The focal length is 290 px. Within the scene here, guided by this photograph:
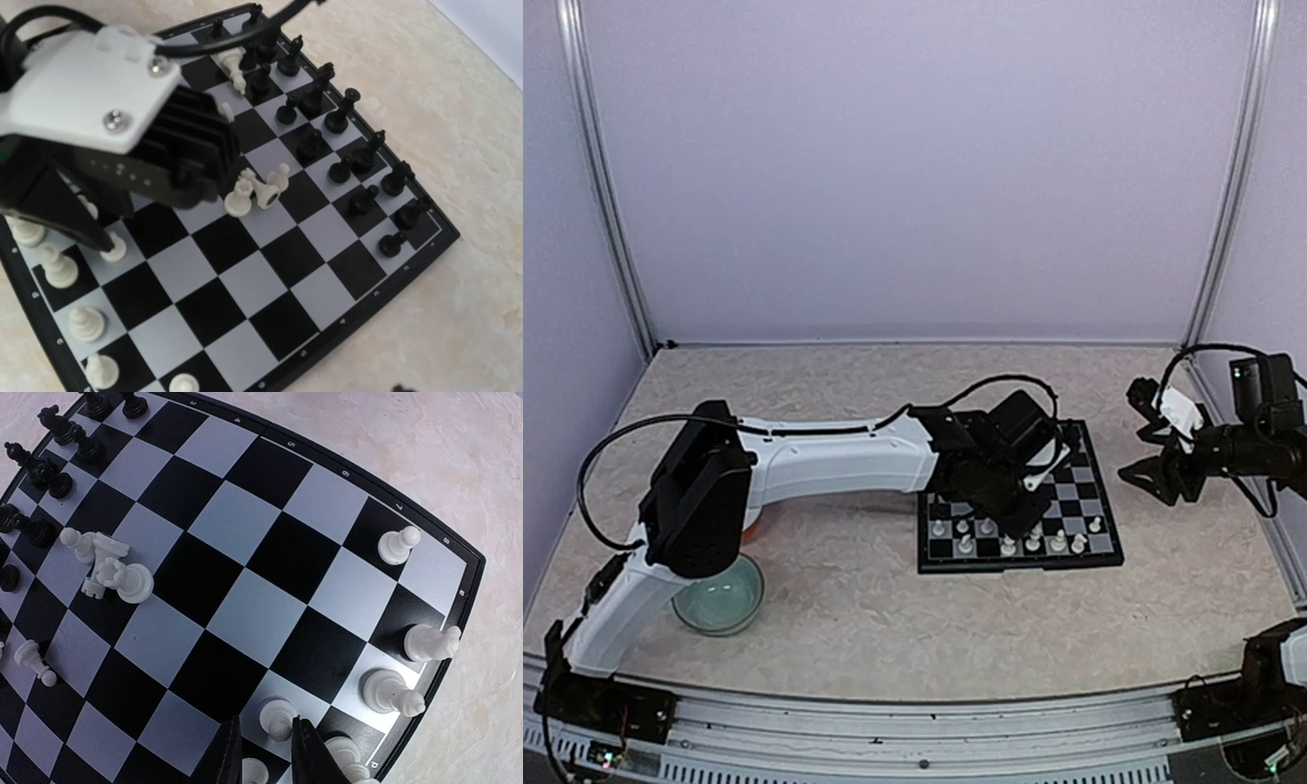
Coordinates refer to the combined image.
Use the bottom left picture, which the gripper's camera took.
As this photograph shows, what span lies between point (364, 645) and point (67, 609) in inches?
5.59

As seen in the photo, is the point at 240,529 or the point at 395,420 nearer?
the point at 240,529

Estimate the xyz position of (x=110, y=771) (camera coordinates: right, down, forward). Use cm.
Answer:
(-7.4, 8.9, 10.8)

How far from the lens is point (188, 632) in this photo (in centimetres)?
12.0

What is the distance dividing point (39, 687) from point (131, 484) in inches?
4.64

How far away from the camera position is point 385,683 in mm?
107

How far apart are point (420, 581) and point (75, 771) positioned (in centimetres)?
20.0

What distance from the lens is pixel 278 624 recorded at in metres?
0.121

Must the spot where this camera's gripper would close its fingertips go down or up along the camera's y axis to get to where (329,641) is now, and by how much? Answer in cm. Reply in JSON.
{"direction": "up", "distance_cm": 2.8}

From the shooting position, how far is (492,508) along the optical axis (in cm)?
15.0

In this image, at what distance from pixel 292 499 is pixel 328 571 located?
0.037 metres

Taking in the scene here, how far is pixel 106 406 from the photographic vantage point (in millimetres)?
138

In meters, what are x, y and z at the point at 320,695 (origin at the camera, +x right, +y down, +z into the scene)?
(0.025, 0.046, 0.116)

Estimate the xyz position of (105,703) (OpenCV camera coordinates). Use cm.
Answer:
(-7.3, 5.4, 11.4)

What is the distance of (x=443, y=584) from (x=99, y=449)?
0.650 feet

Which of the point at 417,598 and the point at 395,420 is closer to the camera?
the point at 417,598

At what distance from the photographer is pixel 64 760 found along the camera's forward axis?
0.108m

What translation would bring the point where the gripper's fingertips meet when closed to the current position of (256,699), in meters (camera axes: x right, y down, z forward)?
(-0.004, -0.004, 0.021)

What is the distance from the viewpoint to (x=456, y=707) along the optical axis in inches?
5.10

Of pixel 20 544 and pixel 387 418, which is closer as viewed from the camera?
pixel 20 544

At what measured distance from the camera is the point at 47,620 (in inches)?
4.69

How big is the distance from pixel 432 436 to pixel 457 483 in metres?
0.039

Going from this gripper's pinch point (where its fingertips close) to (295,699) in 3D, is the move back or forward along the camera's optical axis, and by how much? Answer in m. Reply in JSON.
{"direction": "forward", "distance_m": 0.021}

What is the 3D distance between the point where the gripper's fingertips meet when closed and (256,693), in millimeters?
23

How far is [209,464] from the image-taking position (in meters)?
0.133
